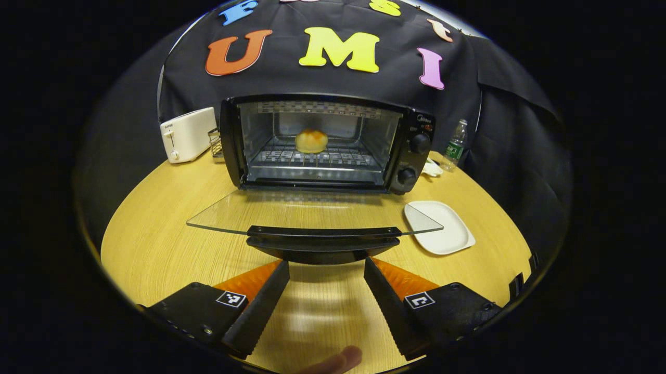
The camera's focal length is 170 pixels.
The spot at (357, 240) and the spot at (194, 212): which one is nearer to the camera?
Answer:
the spot at (357, 240)
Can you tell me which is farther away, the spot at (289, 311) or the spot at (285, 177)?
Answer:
the spot at (285, 177)
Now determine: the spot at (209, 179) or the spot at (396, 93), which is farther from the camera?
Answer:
the spot at (396, 93)
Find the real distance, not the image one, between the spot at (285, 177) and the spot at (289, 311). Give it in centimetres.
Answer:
around 22.5 centimetres
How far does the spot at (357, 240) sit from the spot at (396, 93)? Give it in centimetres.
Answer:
around 69.7 centimetres
